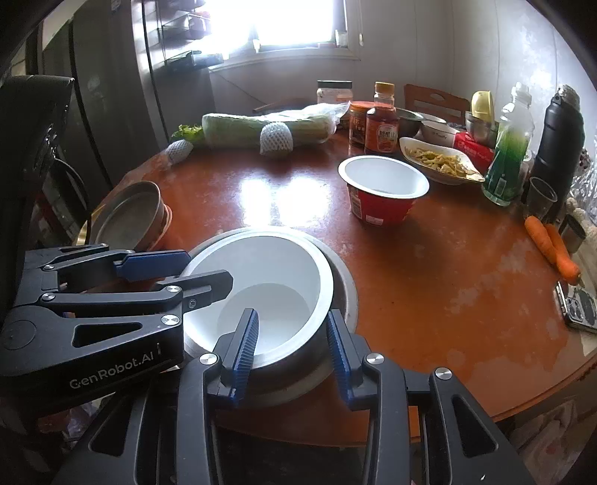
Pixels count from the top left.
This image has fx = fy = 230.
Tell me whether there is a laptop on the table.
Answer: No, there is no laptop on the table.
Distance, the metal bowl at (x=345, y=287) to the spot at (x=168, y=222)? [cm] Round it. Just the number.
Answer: 22
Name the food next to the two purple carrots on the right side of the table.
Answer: The carrots are orange, not purple, and there's no food right beside them.
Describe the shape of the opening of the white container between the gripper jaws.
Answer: The opening of the white container is round.
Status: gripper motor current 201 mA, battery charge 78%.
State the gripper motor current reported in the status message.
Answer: The reported gripper motor current is 201 mA.
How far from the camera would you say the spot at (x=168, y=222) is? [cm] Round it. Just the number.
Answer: 24
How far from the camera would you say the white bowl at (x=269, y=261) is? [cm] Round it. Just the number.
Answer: 18
